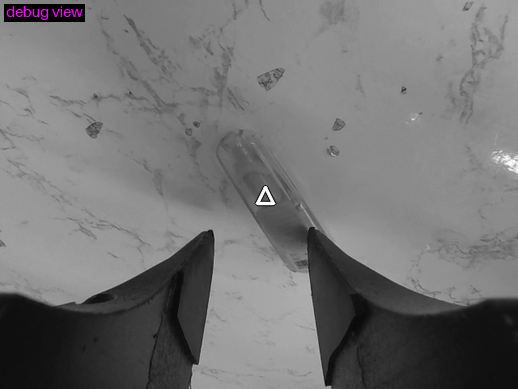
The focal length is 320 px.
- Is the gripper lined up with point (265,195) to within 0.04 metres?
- Yes.
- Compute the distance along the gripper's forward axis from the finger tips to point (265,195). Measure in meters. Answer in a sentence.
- The remaining forward travel before the fingers are even with point (265,195) is 0.010 metres.
